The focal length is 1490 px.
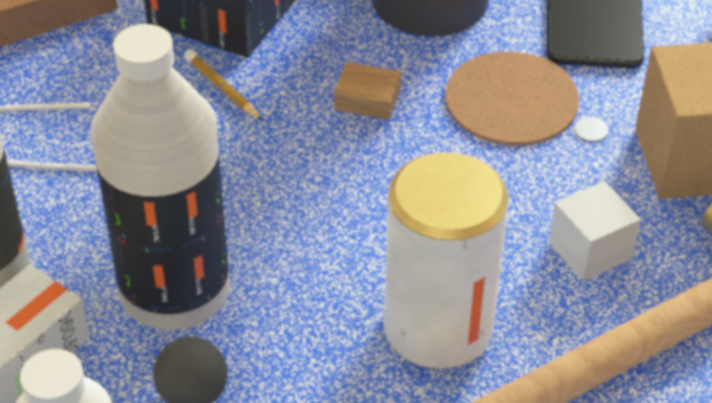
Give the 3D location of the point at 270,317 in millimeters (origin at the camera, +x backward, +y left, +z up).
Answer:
(-909, 52, -71)

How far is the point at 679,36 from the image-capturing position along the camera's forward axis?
1.092m

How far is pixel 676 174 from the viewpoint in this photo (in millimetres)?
963

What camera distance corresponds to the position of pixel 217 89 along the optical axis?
41.33 inches

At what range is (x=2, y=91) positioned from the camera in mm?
1047

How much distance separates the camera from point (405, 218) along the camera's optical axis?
31.60 inches

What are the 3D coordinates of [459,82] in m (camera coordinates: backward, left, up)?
(-1.050, -0.073, 0.083)

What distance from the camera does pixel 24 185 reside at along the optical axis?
984mm

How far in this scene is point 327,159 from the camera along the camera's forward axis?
1.003m

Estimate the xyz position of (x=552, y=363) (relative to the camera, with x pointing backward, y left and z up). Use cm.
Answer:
(-85.7, -11.3, -9.3)

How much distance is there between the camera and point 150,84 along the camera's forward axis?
786 mm

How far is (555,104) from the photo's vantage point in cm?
103.5
